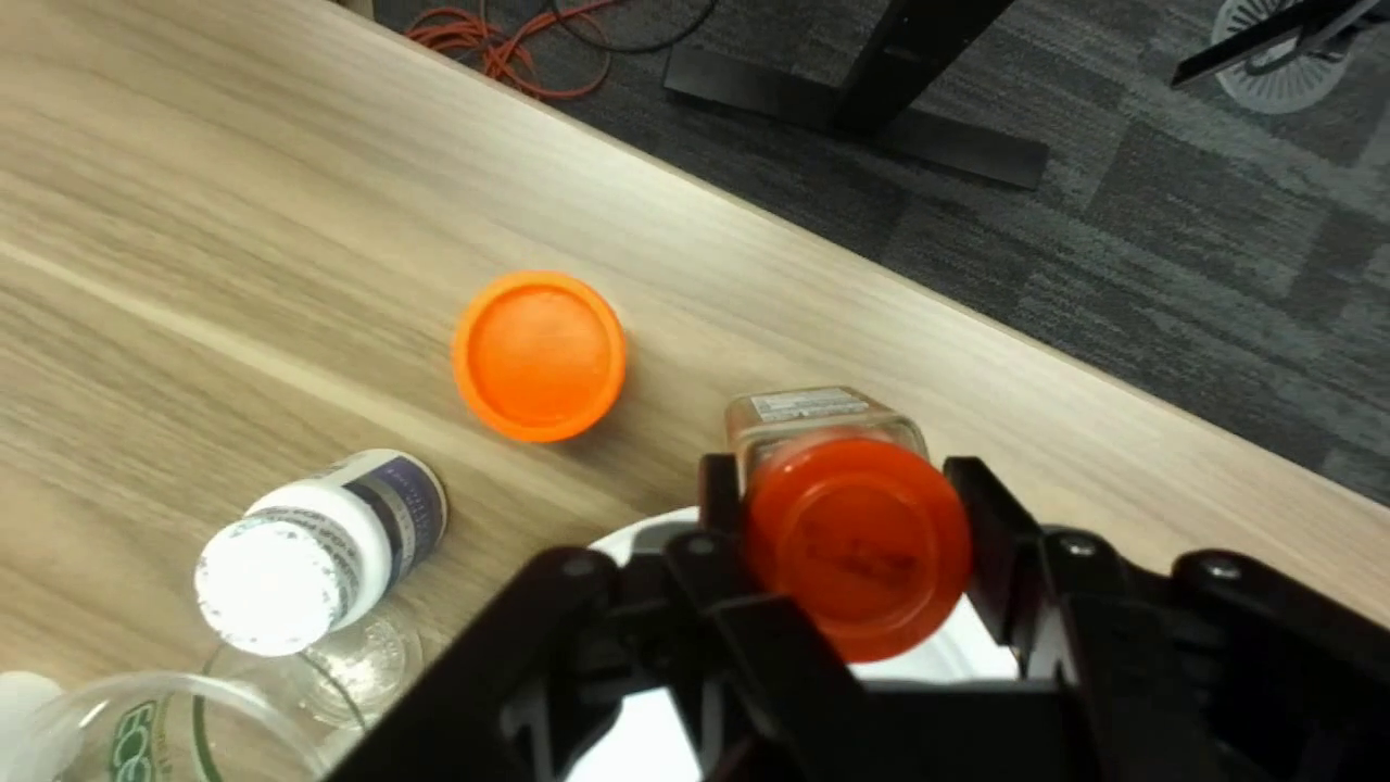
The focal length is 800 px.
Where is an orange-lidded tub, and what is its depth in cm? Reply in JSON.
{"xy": [541, 355], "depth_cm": 24.0}
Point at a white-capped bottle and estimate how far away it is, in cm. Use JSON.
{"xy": [326, 553], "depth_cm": 21.8}
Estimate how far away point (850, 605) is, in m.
0.146
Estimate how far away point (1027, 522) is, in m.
0.135
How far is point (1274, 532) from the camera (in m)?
0.295
